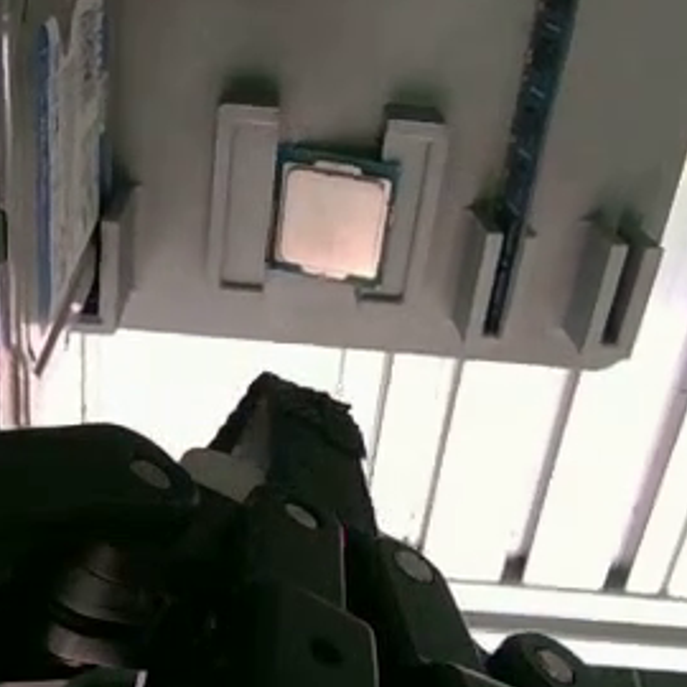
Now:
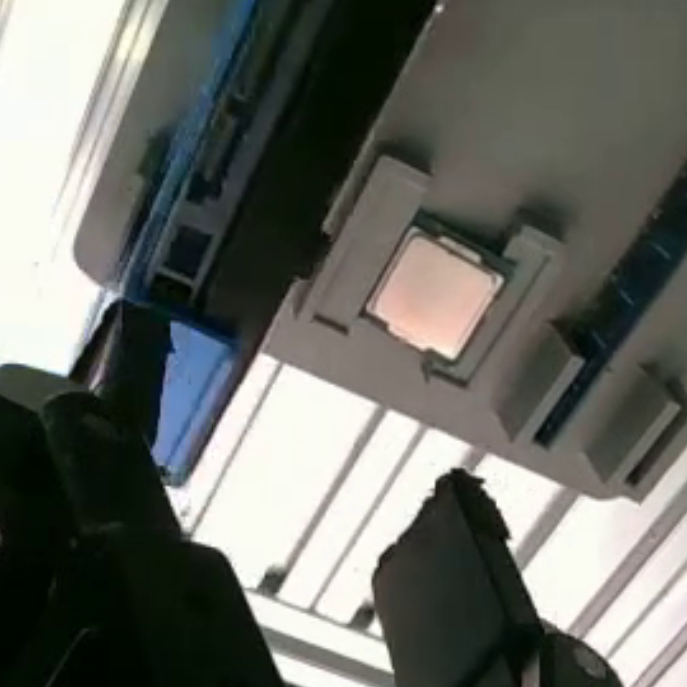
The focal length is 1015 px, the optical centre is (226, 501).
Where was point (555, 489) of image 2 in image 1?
[562, 375]
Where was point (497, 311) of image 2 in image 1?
[400, 216]
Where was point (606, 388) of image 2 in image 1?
[546, 253]
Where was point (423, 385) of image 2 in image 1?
[361, 313]
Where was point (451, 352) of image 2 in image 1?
[370, 271]
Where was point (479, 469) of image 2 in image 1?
[465, 378]
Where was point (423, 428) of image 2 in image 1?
[390, 356]
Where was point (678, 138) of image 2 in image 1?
out of view
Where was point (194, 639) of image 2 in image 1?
on the gripper
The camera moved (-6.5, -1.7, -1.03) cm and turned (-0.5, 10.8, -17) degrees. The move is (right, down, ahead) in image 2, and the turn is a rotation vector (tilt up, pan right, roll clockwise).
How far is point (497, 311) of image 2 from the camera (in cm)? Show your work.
Same point in image 1: (400, 216)
Lens distortion: small
Without the rotation = (400, 216) rotated by (0.5, -10.8, 17) degrees = (285, 247)
Disparity in x = 285 - 497 = -212 px
Pixels from centre = 285 - 226 = 59 px
Depth = (focal length × move right - pixels from centre × move ahead) / disparity = (1015 × (-6.5) - 59 × (-1.03)) / (-212) = (-6597.5 - (-60.77)) / (-212) = -6536.73 / (-212) = 30.8 cm
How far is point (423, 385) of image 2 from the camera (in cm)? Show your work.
Same point in image 1: (361, 313)
Lens distortion: small
Without the rotation = (361, 313) rotated by (0.5, -10.8, 17) degrees = (221, 325)
Disparity in x = 221 - 423 = -202 px
Pixels from centre = 221 - 226 = -5 px
Depth = (focal length × move right - pixels from centre × move ahead) / disparity = (1015 × (-6.5) - (-5) × (-1.03)) / (-202) = (-6597.5 - 5.15) / (-202) = -6602.65 / (-202) = 32.7 cm
